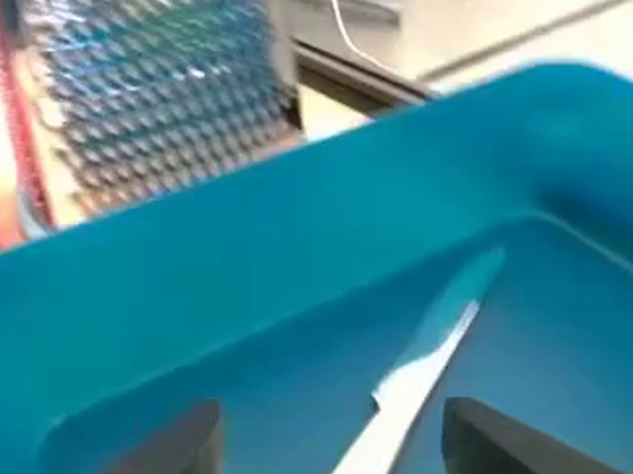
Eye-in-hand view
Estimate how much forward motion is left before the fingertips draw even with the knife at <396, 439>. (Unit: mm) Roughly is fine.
78 mm

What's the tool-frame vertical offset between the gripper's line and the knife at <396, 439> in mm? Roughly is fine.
down: 52 mm

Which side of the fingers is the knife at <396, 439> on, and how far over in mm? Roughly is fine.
right: 29 mm

